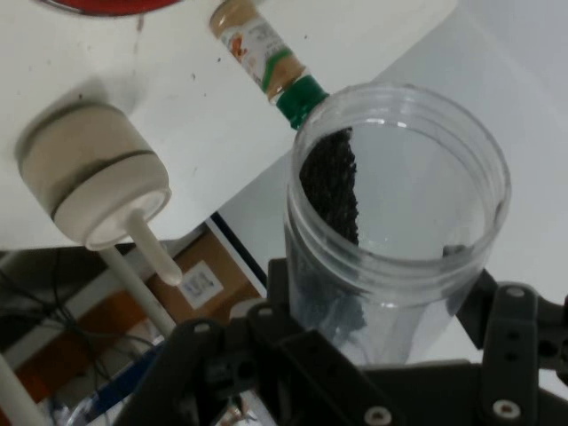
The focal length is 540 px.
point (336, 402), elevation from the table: 20.9 centimeters.
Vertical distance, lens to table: 18.9 centimeters.
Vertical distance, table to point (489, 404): 22.6 centimeters.
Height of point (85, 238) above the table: 7.8 centimeters.
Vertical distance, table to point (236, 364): 19.4 centimeters.
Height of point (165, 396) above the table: 18.9 centimeters.
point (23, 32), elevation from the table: 0.0 centimeters.
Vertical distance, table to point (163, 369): 18.5 centimeters.
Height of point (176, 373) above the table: 18.7 centimeters.
